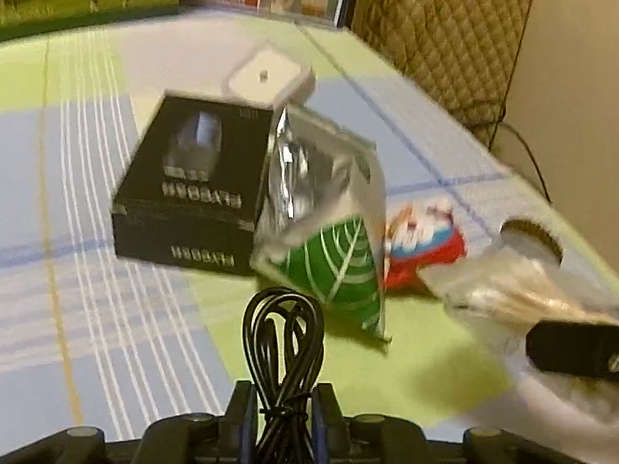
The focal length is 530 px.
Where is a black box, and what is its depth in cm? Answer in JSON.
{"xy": [187, 201], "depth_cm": 27.8}
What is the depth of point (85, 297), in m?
0.276
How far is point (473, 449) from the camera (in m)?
0.087
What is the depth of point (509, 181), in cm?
43.5
